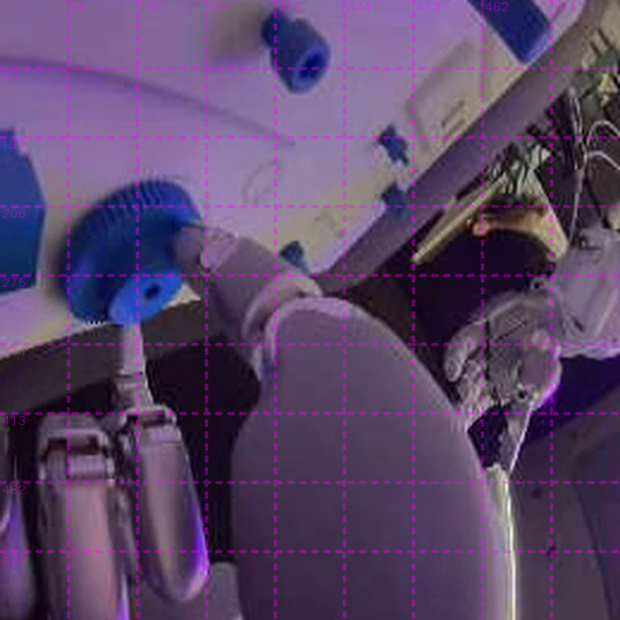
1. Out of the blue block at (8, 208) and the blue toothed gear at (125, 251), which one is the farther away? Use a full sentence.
Measured from the camera, the farther of the blue block at (8, 208) and the blue toothed gear at (125, 251) is the blue toothed gear.
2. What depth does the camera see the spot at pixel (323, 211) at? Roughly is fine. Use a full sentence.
The spot at pixel (323, 211) has a depth from the camera of 24 cm.
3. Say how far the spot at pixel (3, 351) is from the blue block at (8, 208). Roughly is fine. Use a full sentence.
The direct distance between the spot at pixel (3, 351) and the blue block at (8, 208) works out to 9 cm.
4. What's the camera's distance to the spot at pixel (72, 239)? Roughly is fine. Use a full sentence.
The spot at pixel (72, 239) appears at a camera distance of 9 cm.
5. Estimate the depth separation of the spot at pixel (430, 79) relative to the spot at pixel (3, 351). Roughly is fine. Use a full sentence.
From the viewpoint, the spot at pixel (430, 79) is farther than the spot at pixel (3, 351) by approximately 9 cm.
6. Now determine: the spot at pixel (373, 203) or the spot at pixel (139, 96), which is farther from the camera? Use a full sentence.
From the camera's viewpoint, the farther of the spot at pixel (373, 203) and the spot at pixel (139, 96) is the spot at pixel (373, 203).
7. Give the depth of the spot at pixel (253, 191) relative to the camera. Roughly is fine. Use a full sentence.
In this image, the depth of the spot at pixel (253, 191) is roughly 15 cm.
